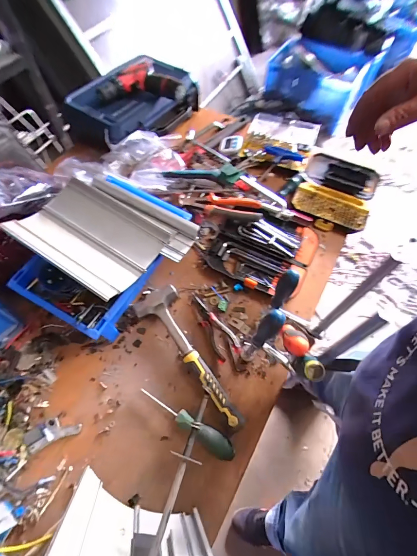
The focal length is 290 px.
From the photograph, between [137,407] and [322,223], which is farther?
[322,223]

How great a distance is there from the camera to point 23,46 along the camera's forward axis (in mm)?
728

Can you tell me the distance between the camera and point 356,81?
1.714 meters

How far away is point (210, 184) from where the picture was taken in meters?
0.739

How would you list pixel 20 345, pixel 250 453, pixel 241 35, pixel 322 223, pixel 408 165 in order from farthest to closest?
1. pixel 241 35
2. pixel 408 165
3. pixel 322 223
4. pixel 20 345
5. pixel 250 453

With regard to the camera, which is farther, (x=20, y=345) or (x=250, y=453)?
(x=20, y=345)

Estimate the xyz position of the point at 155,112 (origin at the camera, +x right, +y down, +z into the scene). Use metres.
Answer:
(-0.142, -0.447, 0.792)

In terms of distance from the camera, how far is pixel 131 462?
48.8 cm

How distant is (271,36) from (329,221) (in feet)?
6.693

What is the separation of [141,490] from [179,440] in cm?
8.9

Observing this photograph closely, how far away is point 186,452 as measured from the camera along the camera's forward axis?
0.350 metres

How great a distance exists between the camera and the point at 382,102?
312 mm

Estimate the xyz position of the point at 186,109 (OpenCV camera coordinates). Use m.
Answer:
(-0.059, -0.465, 0.808)

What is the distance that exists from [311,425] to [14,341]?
3.343 feet

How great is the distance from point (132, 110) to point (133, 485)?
82.8 cm

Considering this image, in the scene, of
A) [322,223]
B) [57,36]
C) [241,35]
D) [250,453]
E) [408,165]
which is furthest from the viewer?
[241,35]

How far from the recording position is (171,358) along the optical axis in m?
0.564

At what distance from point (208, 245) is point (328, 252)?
0.912ft

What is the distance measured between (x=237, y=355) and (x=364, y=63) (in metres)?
1.913

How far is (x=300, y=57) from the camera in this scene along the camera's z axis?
1.624m

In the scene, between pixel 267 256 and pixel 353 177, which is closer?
pixel 267 256

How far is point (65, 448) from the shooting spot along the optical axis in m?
0.491

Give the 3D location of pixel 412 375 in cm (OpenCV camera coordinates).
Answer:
(20.2, 9.6, 29.0)
